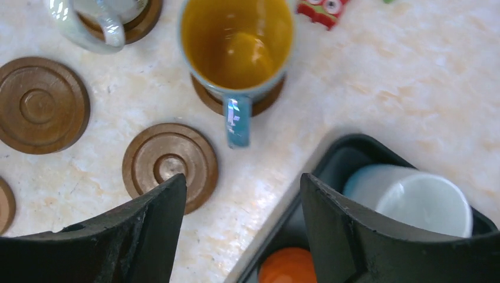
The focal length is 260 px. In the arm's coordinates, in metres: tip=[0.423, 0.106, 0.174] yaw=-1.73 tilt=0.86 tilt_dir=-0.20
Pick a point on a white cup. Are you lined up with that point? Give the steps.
White cup: at (412, 196)
Going straight down, the gripper lands at: (240, 159)
Error right in the picture ≈ 0.186 m
Error up in the picture ≈ -0.037 m
Picture right, in the arm's axes = (cos(yaw), sin(yaw)) = (cos(-1.73), sin(-1.73)) = (-0.159, -0.987)
Picture up, in the arm's axes = (-sin(yaw), cos(yaw)) = (0.987, -0.159)
Move = error right × picture right + error up × picture up = 0.186 × (-0.159, -0.987) + (-0.037) × (0.987, -0.159) = (-0.066, -0.178) m
Target = tip + move = (0.423, 0.106) + (-0.066, -0.178) = (0.357, -0.072) m
Distance to move = √((-0.066)² + (-0.178)²) = 0.190 m
Lined up (within 0.02 m)? 0.190 ≥ 0.02, so no
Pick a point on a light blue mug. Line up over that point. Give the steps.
Light blue mug: at (234, 32)
Going straight down, the gripper lands at: (240, 159)
Error right in the picture ≈ -0.007 m
Error up in the picture ≈ 0.143 m
Picture right, in the arm's axes = (cos(yaw), sin(yaw)) = (cos(-1.73), sin(-1.73)) = (-0.159, -0.987)
Picture up, in the arm's axes = (-sin(yaw), cos(yaw)) = (0.987, -0.159)
Move = error right × picture right + error up × picture up = -0.007 × (-0.159, -0.987) + 0.143 × (0.987, -0.159) = (0.142, -0.016) m
Target = tip + move = (0.423, 0.106) + (0.142, -0.016) = (0.565, 0.090) m
Distance to move = √(0.142² + (-0.016)²) = 0.143 m
Lined up already (within 0.02 m)? 0.143 ≥ 0.02, so no
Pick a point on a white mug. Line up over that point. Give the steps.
White mug: at (111, 13)
Going straight down, the gripper lands at: (240, 159)
Error right in the picture ≈ -0.127 m
Error up in the picture ≈ 0.147 m
Picture right, in the arm's axes = (cos(yaw), sin(yaw)) = (cos(-1.73), sin(-1.73)) = (-0.159, -0.987)
Picture up, in the arm's axes = (-sin(yaw), cos(yaw)) = (0.987, -0.159)
Move = error right × picture right + error up × picture up = -0.127 × (-0.159, -0.987) + 0.147 × (0.987, -0.159) = (0.165, 0.102) m
Target = tip + move = (0.423, 0.106) + (0.165, 0.102) = (0.588, 0.208) m
Distance to move = √(0.165² + 0.102²) = 0.194 m
Lined up already (within 0.02 m)? 0.194 ≥ 0.02, so no
